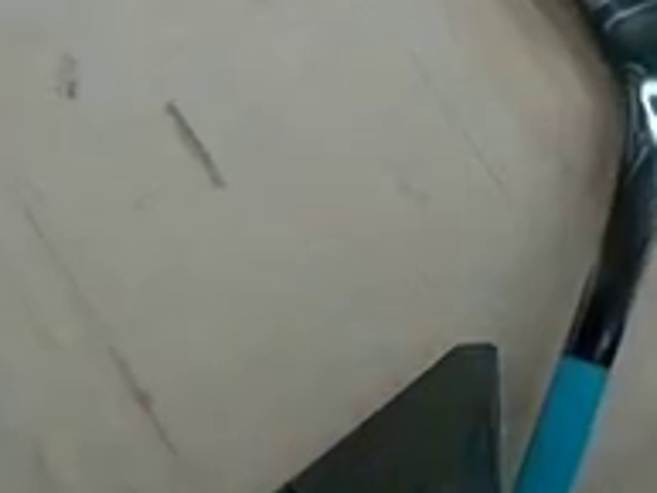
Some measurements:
Input: Any idea how far the surface at (x=175, y=181) is from the surface at (x=600, y=164)?
A. 9 centimetres
B. 2 centimetres
C. 20 centimetres
D. 4 centimetres
Output: D. 4 centimetres
Input: Give me the range from the camera to the surface at (x=66, y=300).
A. 11 centimetres
B. 20 centimetres
C. 6 centimetres
Output: A. 11 centimetres
Input: What is the depth value of the surface at (x=175, y=181)?
A. 7 centimetres
B. 19 centimetres
C. 11 centimetres
D. 32 centimetres
Output: C. 11 centimetres
Input: Where along the depth axis is the surface at (x=580, y=396), counting from the camera?
A. 11 centimetres
B. 40 centimetres
C. 16 centimetres
D. 26 centimetres
Output: A. 11 centimetres
Input: I want to know how far the surface at (x=600, y=45) is from the camera.
A. 2 centimetres
B. 6 centimetres
C. 11 centimetres
D. 3 centimetres
Output: C. 11 centimetres
